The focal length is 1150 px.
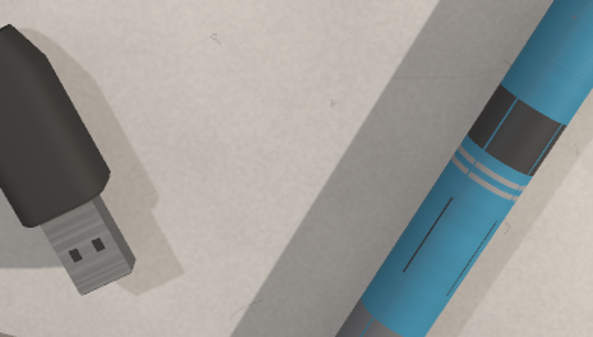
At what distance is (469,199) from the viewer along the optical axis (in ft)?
0.503

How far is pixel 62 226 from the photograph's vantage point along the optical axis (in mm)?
155

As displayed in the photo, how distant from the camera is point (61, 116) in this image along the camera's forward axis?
5.92 inches

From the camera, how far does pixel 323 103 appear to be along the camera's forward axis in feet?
0.524

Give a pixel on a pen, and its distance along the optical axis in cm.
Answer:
(472,196), 15.3 cm

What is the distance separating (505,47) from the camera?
157 mm

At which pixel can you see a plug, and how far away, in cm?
(40, 152), 15.0 cm

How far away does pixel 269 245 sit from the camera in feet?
0.545

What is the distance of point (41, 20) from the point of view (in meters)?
0.156

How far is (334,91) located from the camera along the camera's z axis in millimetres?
159
